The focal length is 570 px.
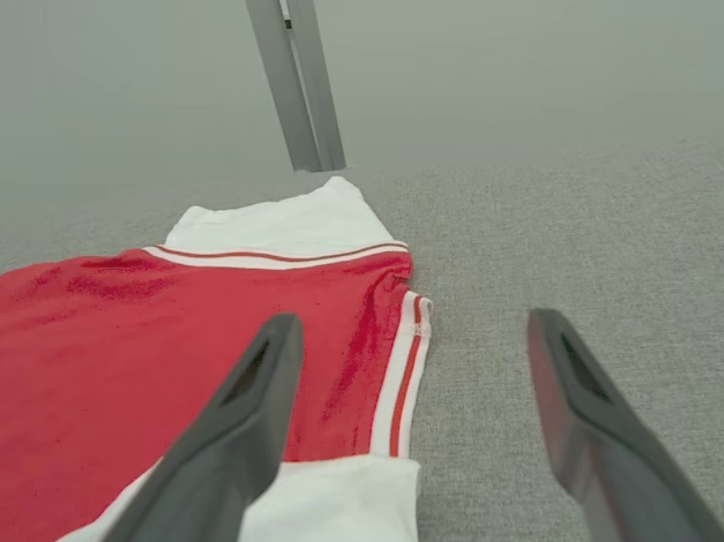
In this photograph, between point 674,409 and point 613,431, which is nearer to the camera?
point 613,431

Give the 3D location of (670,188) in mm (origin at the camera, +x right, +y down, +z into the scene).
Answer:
(193, -52, 346)

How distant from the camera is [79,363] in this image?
291 millimetres

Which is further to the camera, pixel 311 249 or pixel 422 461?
pixel 311 249

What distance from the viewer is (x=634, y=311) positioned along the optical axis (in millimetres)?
257

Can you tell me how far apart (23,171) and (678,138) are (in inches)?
33.15

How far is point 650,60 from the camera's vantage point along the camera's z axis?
2.121 feet

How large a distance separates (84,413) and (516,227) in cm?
24.6

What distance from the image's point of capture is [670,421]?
0.208 metres

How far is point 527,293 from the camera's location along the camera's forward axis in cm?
28.0

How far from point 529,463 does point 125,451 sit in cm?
16.4

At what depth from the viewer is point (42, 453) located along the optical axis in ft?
0.812

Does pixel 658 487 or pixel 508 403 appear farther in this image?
pixel 508 403

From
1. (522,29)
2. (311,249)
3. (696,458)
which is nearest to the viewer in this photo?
(696,458)

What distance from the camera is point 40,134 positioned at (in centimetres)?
80.6

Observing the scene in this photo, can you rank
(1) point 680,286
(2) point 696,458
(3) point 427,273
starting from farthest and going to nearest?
(3) point 427,273 > (1) point 680,286 > (2) point 696,458

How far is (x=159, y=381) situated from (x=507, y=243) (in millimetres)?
196

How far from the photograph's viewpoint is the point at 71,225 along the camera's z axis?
449 millimetres

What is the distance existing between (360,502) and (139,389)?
137 millimetres

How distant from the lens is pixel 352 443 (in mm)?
215

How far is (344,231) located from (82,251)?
18.8 cm

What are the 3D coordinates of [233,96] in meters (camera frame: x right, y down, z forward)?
(-0.164, -0.225, 0.745)

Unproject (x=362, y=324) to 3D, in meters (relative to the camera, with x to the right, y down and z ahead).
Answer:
(0.000, 0.026, 0.268)
